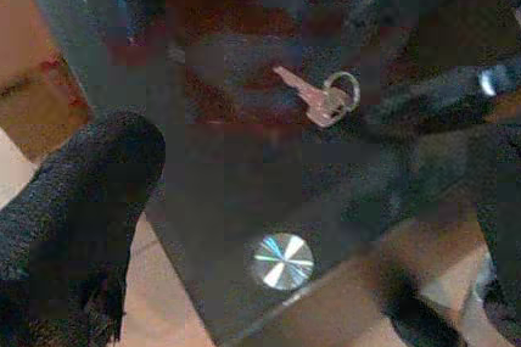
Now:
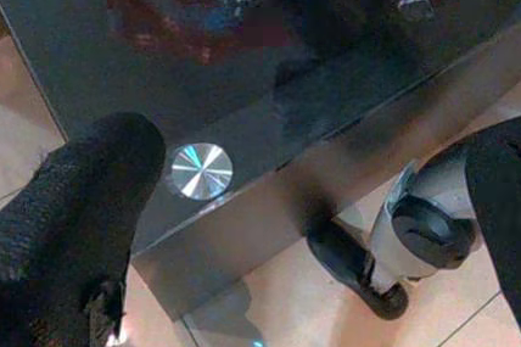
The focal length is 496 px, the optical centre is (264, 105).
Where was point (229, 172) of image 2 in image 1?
[310, 262]
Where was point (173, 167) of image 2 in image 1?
[255, 257]
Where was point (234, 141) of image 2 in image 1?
[314, 232]
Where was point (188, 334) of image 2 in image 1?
out of view
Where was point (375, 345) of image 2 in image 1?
out of view
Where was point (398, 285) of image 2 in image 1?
out of view
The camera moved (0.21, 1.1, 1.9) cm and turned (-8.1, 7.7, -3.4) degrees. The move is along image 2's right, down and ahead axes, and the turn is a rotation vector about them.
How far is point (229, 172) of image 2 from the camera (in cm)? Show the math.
In image 1: (310, 262)
Lens distortion: small
Without the rotation = (310, 262) rotated by (8.1, -7.7, 3.4) degrees = (236, 188)
Parallax in y = 188 - 172 = 16 px
Pixels from centre = 188 - 105 = 83 px
Depth = (focal length * move down - pixels from centre * move ahead) / parallax = (496 * 1.1 - 83 * 1.9) / 16 = (545.6 - 157.7) / 16 = 387.9 / 16 = 24.2 cm
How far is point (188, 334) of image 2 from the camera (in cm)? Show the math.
In image 1: out of view, so can't triangulate
Depth ~ 66.6 cm
